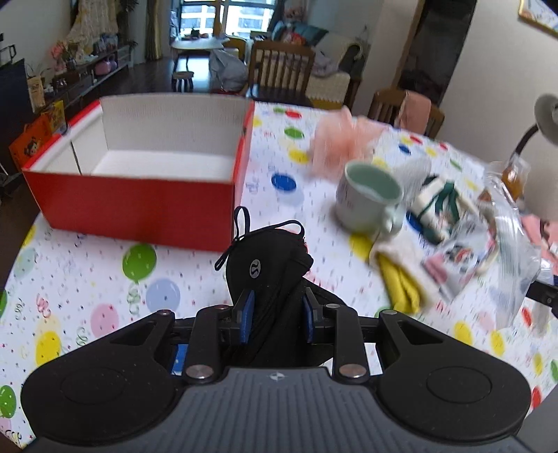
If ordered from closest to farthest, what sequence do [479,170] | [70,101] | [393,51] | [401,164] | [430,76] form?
[401,164] < [479,170] < [393,51] < [70,101] < [430,76]

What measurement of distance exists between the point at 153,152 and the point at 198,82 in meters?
2.984

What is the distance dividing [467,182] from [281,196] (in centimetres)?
54.3

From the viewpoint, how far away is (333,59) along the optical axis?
1756mm

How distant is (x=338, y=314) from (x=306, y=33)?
11.419ft

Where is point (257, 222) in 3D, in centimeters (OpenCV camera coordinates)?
(-2.6, -1.3, 34.8)

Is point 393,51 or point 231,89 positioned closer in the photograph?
point 393,51

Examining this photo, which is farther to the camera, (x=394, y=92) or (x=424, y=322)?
(x=394, y=92)

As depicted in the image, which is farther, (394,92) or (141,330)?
(394,92)

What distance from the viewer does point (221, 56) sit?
202.5 centimetres

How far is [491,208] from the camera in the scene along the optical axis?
0.340 meters

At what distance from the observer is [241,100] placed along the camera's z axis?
361 millimetres

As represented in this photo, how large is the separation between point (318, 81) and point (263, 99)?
53.8 centimetres

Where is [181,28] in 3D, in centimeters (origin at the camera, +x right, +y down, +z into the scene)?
(-176.8, -378.4, 350.5)

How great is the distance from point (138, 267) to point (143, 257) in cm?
1.4

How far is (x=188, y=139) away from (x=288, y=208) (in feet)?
0.690

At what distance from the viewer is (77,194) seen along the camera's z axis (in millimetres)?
228

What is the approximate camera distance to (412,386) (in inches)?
1.81

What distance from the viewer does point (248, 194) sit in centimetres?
38.0

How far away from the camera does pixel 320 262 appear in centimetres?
31.9

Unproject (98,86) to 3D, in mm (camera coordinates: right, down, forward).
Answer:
(-2402, -1964, 2496)

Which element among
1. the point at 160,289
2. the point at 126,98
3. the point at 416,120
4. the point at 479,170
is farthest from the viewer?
the point at 416,120

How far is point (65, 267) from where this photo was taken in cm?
24.8
